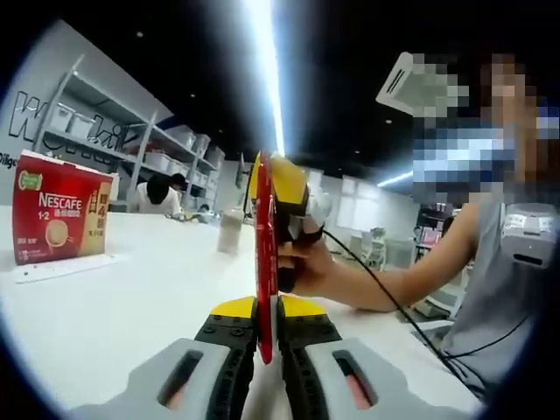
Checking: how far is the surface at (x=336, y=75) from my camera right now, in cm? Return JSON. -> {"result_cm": 163}
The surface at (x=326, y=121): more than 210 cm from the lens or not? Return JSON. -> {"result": true}
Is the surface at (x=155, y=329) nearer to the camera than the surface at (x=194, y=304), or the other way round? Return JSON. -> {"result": "surface at (x=155, y=329)"}
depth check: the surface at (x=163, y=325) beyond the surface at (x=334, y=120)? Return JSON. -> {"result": false}
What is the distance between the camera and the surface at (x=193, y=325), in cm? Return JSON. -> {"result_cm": 18}
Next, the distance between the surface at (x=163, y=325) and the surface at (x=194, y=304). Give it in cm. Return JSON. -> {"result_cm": 8}
